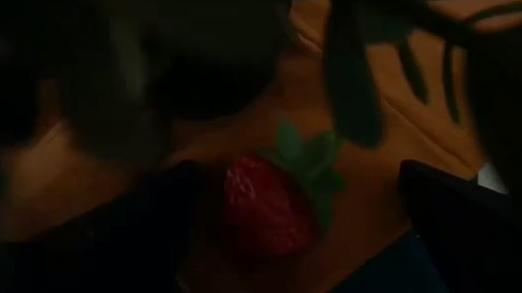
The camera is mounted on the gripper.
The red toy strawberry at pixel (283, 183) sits 0.6 inches from the gripper's fingertips.
